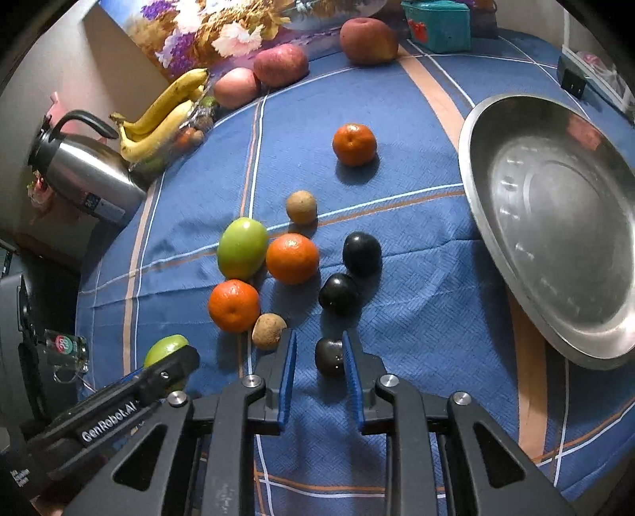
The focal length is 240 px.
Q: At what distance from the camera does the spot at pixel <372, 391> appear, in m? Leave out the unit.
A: 0.076
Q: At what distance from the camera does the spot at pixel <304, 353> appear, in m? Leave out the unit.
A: 0.166
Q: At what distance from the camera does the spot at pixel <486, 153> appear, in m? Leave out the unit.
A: 0.139
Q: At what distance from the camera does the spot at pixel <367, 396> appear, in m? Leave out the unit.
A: 0.075
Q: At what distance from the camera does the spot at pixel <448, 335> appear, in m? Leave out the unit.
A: 0.133
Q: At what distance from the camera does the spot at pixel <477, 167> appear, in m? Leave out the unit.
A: 0.131
